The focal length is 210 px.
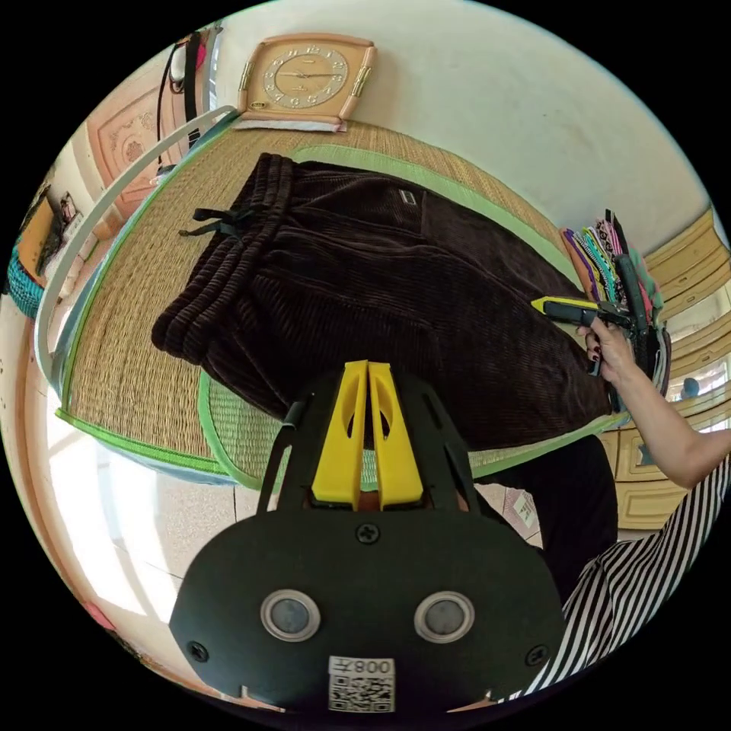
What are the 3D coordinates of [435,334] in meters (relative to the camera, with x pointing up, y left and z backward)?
(0.057, -0.096, -0.306)

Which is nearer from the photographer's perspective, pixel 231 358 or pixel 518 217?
pixel 231 358

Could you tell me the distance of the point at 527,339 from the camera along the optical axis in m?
0.376

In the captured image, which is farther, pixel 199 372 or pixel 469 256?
pixel 469 256

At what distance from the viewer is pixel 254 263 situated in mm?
228

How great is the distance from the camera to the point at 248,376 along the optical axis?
21.3 cm

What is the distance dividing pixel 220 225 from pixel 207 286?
0.413 ft

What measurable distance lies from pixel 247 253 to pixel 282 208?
114 mm

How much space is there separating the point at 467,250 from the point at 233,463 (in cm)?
56.5

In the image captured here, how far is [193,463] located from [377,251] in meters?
0.390

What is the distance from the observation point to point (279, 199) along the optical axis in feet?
0.865

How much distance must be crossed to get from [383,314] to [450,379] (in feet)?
0.441

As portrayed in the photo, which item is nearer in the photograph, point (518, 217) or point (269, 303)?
point (269, 303)

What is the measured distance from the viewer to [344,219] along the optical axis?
31.2cm

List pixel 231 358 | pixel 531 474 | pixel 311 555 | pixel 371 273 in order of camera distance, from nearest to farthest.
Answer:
pixel 311 555 < pixel 231 358 < pixel 371 273 < pixel 531 474

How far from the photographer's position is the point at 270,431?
236 millimetres

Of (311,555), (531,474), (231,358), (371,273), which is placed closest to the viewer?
(311,555)

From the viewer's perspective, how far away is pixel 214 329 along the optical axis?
19.5 cm

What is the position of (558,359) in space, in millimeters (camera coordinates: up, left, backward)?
(34, -469, -409)

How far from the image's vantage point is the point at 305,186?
11.55 inches

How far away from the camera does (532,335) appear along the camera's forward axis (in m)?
0.384

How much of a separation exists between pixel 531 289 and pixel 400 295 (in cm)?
42.2

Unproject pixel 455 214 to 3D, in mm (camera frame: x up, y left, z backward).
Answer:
(401, -216, -428)
